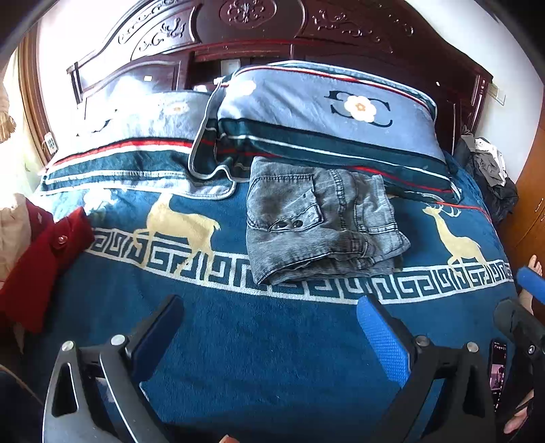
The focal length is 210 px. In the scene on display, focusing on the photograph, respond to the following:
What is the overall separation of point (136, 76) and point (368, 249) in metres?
1.00

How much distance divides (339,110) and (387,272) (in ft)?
1.28

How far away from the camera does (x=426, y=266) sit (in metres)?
0.29

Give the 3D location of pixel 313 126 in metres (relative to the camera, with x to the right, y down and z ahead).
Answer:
(0.104, -0.249, 0.430)

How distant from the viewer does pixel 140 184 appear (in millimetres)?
397

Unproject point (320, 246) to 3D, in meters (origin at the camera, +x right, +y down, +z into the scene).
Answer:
(0.059, 0.015, 0.233)

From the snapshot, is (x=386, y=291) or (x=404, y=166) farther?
(x=404, y=166)

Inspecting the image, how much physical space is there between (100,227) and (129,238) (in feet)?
0.35

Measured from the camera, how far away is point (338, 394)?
169 mm

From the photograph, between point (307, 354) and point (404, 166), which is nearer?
point (307, 354)

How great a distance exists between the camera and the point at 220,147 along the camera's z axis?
413 millimetres

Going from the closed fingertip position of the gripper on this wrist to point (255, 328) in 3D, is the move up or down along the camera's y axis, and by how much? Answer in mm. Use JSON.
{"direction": "down", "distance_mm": 75}

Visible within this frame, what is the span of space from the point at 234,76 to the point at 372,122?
1.368 ft

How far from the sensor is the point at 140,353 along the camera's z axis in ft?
0.20

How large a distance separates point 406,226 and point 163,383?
1.504 feet

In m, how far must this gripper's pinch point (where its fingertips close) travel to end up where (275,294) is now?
0.13

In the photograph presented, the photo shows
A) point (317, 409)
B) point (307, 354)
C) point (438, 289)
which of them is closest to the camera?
point (317, 409)

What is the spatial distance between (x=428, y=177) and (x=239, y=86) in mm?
526

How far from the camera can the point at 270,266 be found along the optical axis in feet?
0.77

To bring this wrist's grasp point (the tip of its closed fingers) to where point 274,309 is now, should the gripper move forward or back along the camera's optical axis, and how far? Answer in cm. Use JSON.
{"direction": "forward", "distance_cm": 11.2}

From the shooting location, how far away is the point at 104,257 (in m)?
0.28

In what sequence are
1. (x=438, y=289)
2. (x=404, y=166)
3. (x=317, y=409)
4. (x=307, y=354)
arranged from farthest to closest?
(x=404, y=166) → (x=438, y=289) → (x=307, y=354) → (x=317, y=409)

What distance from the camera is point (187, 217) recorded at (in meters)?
0.34

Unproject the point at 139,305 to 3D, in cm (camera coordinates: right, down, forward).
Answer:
(-17.2, 9.5, 22.8)

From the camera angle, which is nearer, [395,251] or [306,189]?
[395,251]

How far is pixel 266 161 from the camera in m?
0.35

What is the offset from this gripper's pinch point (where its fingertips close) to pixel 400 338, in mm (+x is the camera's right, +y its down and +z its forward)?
(54, 8, -65)
